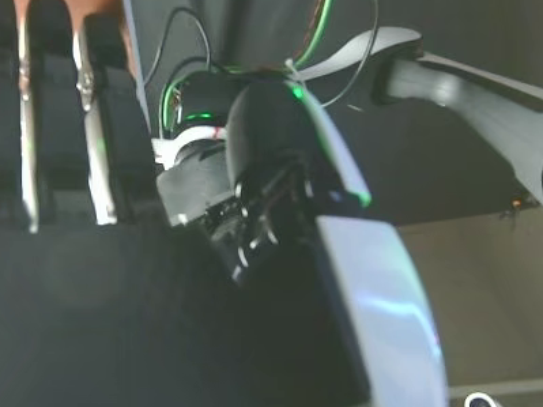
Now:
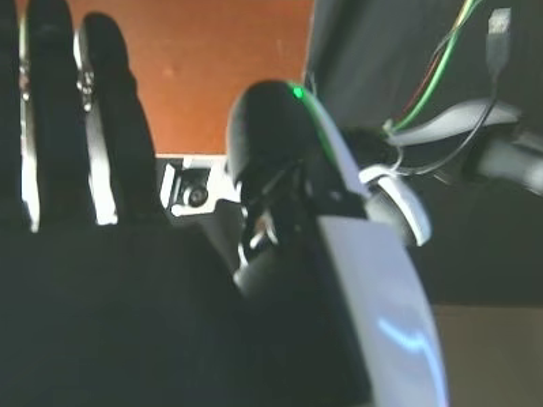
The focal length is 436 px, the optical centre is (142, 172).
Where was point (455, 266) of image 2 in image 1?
[398, 186]
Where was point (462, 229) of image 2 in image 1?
[398, 150]
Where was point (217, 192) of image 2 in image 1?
hidden
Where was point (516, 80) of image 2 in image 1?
out of view
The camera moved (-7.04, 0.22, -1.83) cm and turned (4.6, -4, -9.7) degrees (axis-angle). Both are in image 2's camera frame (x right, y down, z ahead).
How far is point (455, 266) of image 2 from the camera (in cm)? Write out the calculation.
In image 1: (398, 186)
Lens distortion: too large to triangulate
Depth by eye ≈ 95.0 cm
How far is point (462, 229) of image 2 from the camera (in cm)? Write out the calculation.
In image 1: (398, 150)
Lens distortion: too large to triangulate
Depth by eye ≈ 89.7 cm
